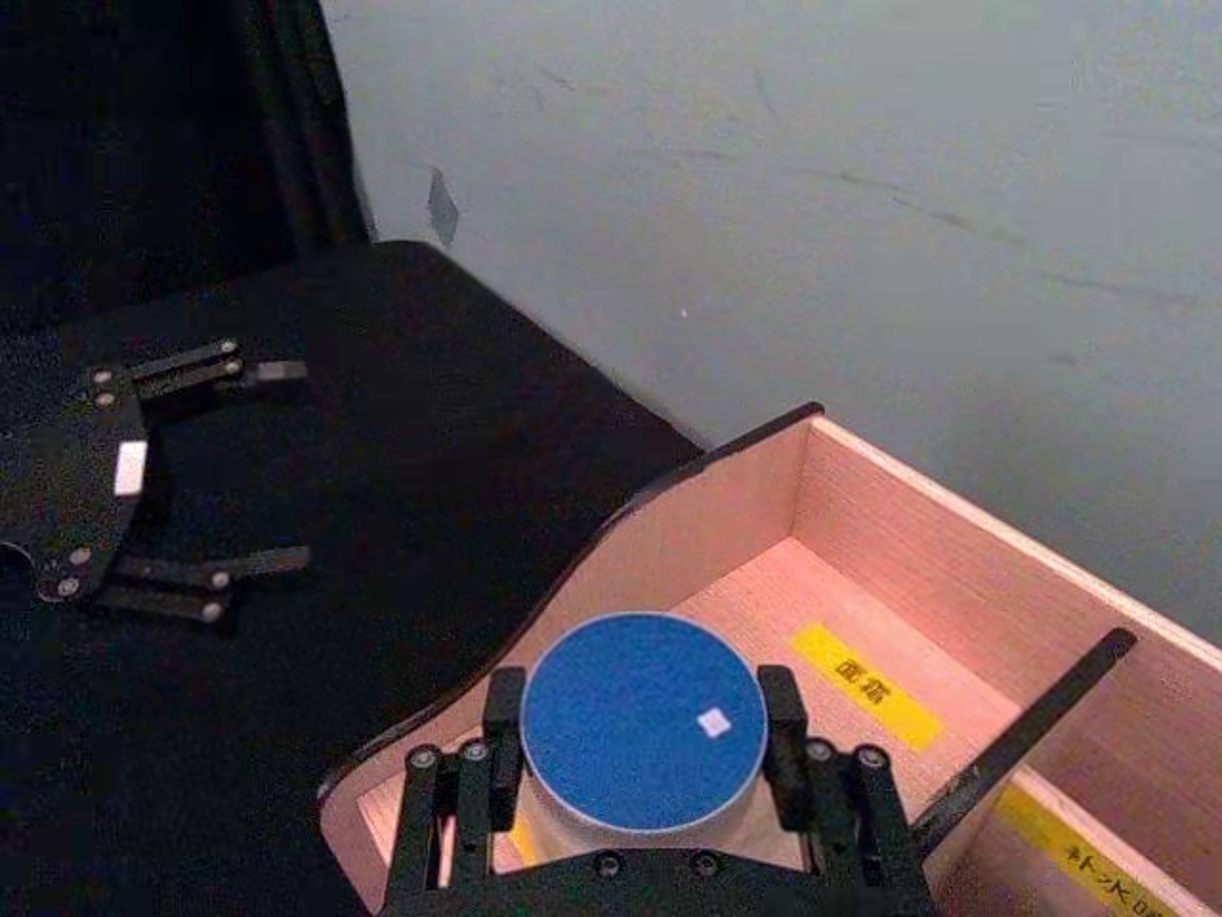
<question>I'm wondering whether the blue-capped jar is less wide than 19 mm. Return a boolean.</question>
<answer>false</answer>
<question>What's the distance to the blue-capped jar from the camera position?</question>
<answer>141 mm</answer>
